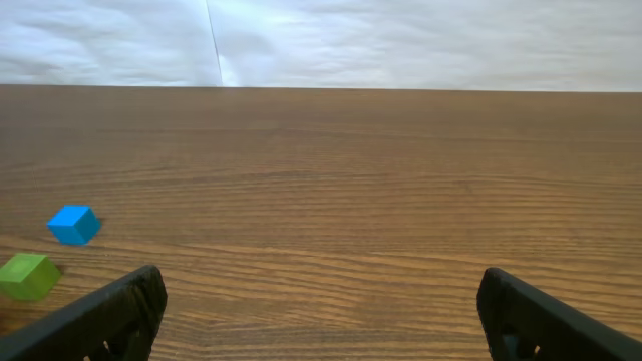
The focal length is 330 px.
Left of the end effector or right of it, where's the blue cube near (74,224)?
left

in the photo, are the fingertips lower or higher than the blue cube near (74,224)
lower

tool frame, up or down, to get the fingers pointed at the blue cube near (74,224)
down

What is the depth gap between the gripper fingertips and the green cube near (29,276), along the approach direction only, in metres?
around 0.110 metres

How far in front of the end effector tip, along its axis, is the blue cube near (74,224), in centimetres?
around 16.9 centimetres

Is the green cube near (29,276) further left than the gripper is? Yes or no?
yes

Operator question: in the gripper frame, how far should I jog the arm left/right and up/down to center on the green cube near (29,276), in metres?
left 0.225 metres and down 0.107 metres

